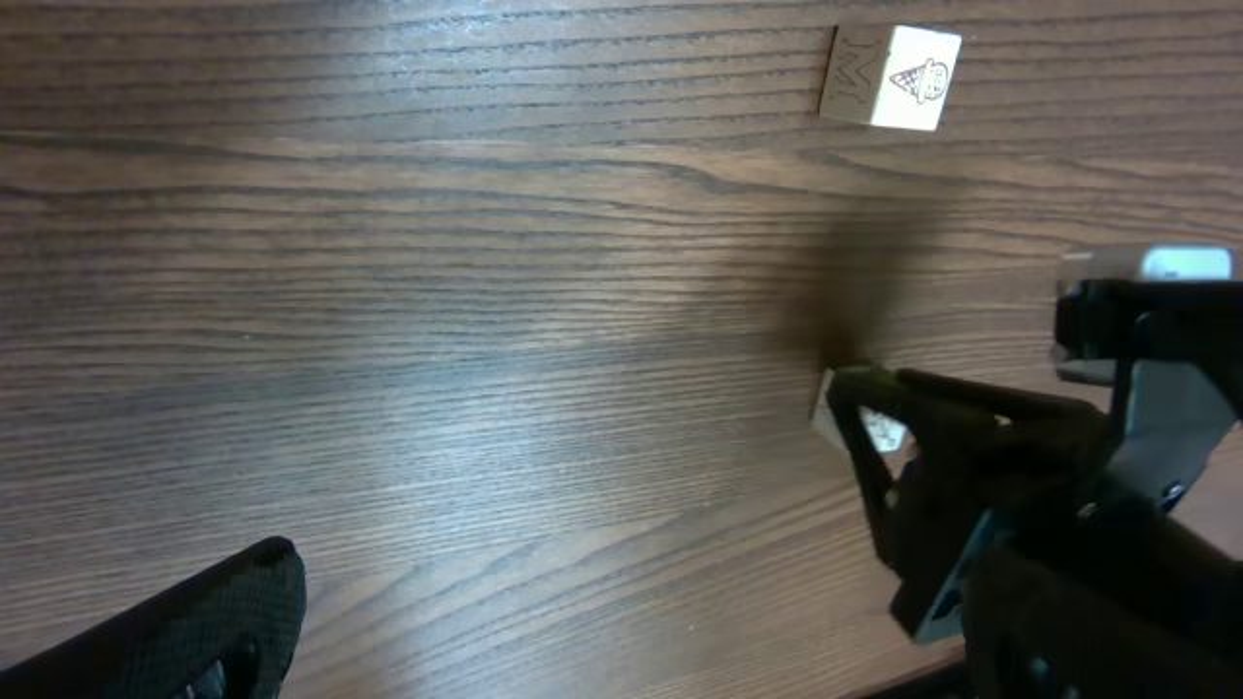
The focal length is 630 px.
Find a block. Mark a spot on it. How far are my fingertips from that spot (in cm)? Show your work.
Where the fingertips would meet: at (617, 574), depth ≈ 9.5 cm
Block: at (890, 61), depth ≈ 19.9 cm
Ahead = object depth − fingertip depth = 19.9 − 9.5 = 10.4 cm
Right of the fingertips ≈ 8.6 cm
Down from the fingertips ≈ -12.6 cm
Straight-line distance = √(ahead² + right² + down²) = √(10.4² + 8.6² + (-12.6)²) = 18.5 cm
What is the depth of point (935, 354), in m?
0.313
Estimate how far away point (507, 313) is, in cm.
22.0
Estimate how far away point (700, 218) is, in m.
0.232
